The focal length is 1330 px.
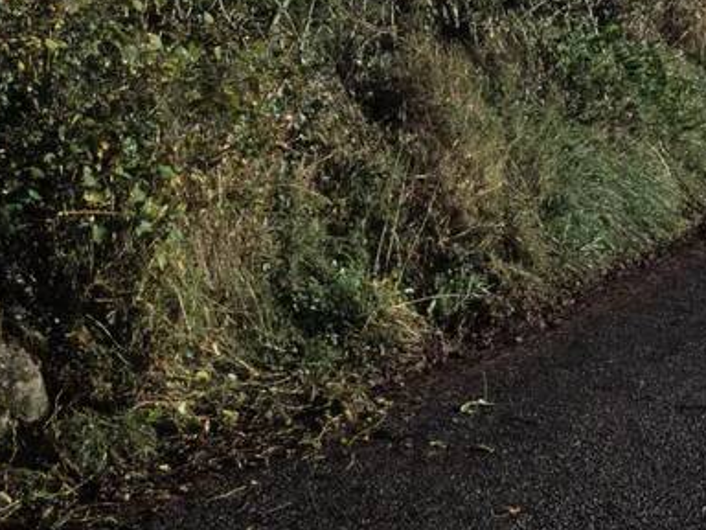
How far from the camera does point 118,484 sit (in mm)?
5088

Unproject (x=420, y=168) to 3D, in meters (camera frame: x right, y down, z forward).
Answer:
(0.39, -0.56, 7.73)

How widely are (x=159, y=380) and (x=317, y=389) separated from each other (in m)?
0.70

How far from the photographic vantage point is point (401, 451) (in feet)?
17.4

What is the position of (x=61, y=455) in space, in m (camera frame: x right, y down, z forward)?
(-1.08, 0.70, 5.14)

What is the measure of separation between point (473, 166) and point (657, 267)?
139 cm

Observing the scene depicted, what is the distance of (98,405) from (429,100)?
347cm

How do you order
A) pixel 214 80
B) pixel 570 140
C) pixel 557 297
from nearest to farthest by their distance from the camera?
pixel 214 80 → pixel 557 297 → pixel 570 140

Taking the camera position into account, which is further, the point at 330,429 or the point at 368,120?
the point at 368,120

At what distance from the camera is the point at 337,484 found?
500 centimetres

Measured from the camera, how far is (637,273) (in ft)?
26.5

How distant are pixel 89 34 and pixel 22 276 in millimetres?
1140

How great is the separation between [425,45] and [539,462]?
4275 mm

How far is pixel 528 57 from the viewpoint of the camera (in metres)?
9.89

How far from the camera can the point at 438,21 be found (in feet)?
32.3

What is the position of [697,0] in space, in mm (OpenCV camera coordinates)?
(3565, -2726, 13408)

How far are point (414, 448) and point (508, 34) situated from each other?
5383 mm

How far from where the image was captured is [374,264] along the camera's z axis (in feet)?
23.3

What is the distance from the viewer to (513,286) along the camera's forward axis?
24.1 feet

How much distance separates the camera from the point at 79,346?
222 inches

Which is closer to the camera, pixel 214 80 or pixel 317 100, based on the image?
pixel 214 80

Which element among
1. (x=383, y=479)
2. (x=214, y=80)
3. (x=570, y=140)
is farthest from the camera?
(x=570, y=140)

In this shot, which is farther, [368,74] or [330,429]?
[368,74]
